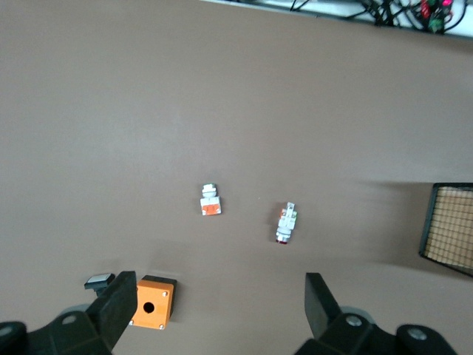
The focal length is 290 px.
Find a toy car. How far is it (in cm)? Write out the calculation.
Location: (288, 216)
Edge pixels: (282, 243), (291, 202)
Span in pixels = sqrt((291 - 282)^2 + (243 - 202)^2) = 42 px
Real span ≈ 8.2 cm
Depth = focal length * real span / span in pixels = 290 * 8.2 / 42 = 56.6 cm
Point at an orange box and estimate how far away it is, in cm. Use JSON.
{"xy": [157, 291], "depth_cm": 54.6}
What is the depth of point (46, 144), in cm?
61.1
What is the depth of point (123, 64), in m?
0.609
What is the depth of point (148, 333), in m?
0.607
